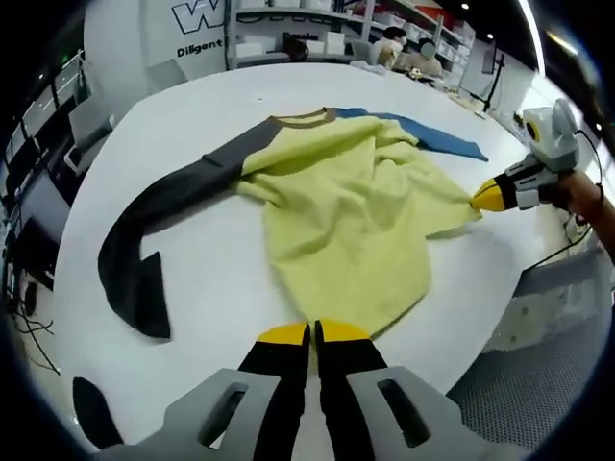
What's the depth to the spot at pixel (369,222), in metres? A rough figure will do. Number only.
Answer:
0.18
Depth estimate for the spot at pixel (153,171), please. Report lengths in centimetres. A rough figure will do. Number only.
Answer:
24
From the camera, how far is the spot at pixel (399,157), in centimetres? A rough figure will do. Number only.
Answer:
26
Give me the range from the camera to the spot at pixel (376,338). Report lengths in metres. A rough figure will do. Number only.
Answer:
0.14
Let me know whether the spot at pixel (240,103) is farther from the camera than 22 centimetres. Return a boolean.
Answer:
True
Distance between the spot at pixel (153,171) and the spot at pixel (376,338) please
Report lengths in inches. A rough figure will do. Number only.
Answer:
14
